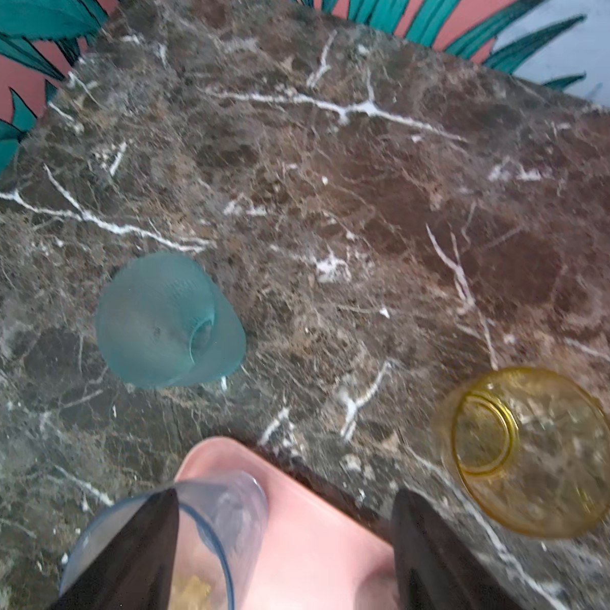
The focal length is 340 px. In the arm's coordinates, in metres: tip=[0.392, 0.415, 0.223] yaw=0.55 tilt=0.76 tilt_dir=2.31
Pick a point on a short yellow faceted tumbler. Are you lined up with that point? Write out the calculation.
Short yellow faceted tumbler: at (525, 433)
Spot straight below the gripper: (321, 450)
Gap right in the picture ≈ 0.158 m
Gap up in the picture ≈ 0.013 m
Picture right, in the arm's axes = (cos(yaw), sin(yaw)) = (cos(0.55), sin(0.55)) = (0.853, 0.523)
Picture up, in the arm's axes = (-sin(yaw), cos(yaw)) = (-0.523, 0.853)
Move = gap right · picture right + gap up · picture up = 0.158 · (0.853, 0.523) + 0.013 · (-0.523, 0.853) = (0.128, 0.094) m
Goal = tip + move = (0.392, 0.415) + (0.128, 0.094) = (0.520, 0.509) m
Distance to move = √(0.128² + 0.094²) = 0.159 m
Lined up (within 0.02 m)? 0.159 ≥ 0.02, so no
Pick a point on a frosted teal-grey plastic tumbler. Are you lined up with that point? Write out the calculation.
Frosted teal-grey plastic tumbler: at (169, 327)
Spot straight below the gripper: (321, 450)
Gap right in the picture ≈ -0.084 m
Gap up in the picture ≈ 0.074 m
Picture right, in the arm's axes = (cos(yaw), sin(yaw)) = (cos(0.55), sin(0.55)) = (0.853, 0.523)
Picture up, in the arm's axes = (-sin(yaw), cos(yaw)) = (-0.523, 0.853)
Move = gap right · picture right + gap up · picture up = -0.084 · (0.853, 0.523) + 0.074 · (-0.523, 0.853) = (-0.110, 0.019) m
Goal = tip + move = (0.392, 0.415) + (-0.110, 0.019) = (0.282, 0.434) m
Distance to move = √((-0.110)² + 0.019²) = 0.112 m
Lined up (within 0.02 m)? 0.112 ≥ 0.02, so no
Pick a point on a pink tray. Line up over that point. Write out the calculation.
Pink tray: at (322, 553)
Spot straight below the gripper: (321, 450)
Gap right in the picture ≈ -0.003 m
Gap up in the picture ≈ -0.071 m
Picture right, in the arm's axes = (cos(yaw), sin(yaw)) = (cos(0.55), sin(0.55)) = (0.853, 0.523)
Picture up, in the arm's axes = (-sin(yaw), cos(yaw)) = (-0.523, 0.853)
Move = gap right · picture right + gap up · picture up = -0.003 · (0.853, 0.523) + (-0.071) · (-0.523, 0.853) = (0.035, -0.062) m
Goal = tip + move = (0.392, 0.415) + (0.035, -0.062) = (0.427, 0.353) m
Distance to move = √(0.035² + (-0.062)²) = 0.071 m
Lined up before moving (within 0.02 m)? 0.071 ≥ 0.02, so no
